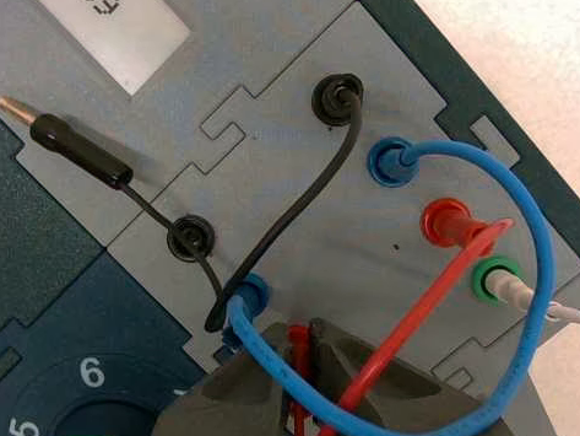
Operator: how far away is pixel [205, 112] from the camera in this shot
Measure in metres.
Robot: Roughly 0.148m.
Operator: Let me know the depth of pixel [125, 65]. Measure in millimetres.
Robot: Roughly 146mm.
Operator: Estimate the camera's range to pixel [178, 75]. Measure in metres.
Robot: Roughly 0.146m.
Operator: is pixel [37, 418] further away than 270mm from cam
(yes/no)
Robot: No.
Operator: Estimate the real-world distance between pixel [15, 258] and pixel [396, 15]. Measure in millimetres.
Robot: Roughly 130mm.
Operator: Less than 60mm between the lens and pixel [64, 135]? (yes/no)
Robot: No.
